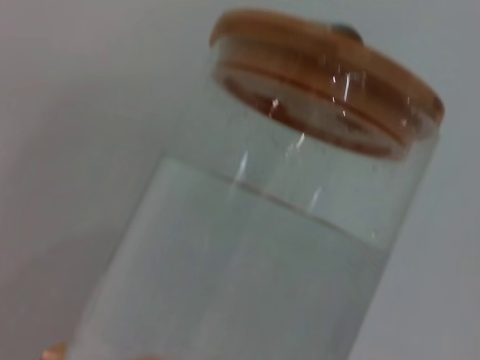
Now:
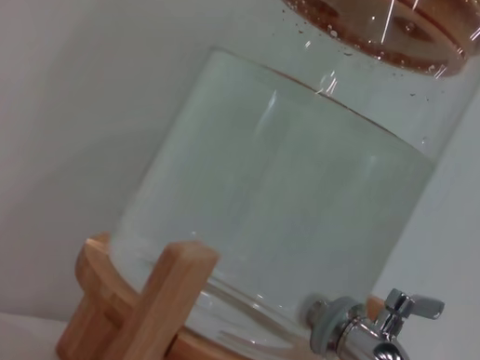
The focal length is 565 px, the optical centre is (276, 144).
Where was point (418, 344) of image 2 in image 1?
out of view
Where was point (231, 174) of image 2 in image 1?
[185, 281]
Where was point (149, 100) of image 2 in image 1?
[108, 197]
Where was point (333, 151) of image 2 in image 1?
[284, 252]
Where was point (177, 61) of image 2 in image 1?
[135, 156]
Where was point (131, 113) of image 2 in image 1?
[91, 211]
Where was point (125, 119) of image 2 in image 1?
[84, 217]
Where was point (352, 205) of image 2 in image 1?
[306, 303]
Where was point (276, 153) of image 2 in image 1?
[229, 257]
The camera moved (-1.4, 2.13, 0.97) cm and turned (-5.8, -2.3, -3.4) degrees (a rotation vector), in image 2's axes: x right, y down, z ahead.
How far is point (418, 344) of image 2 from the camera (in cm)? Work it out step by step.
Match in image 1: out of view, so can't triangulate
Depth: about 65.9 cm
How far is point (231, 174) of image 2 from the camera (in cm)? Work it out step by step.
Match in image 1: (185, 281)
Lens distortion: small
Without the rotation = (185, 281) rotated by (5.8, 2.3, 3.4) degrees = (204, 216)
Disparity in y = 216 - 174 = 42 px
Pixels from centre = 216 - 144 = 72 px
Depth = (focal length * move down - pixels from centre * move ahead) / disparity = (565 * 2.13 - 72 * 0.97) / 42 = (1203.45 - 69.84) / 42 = 1133.61 / 42 = 27.0 cm
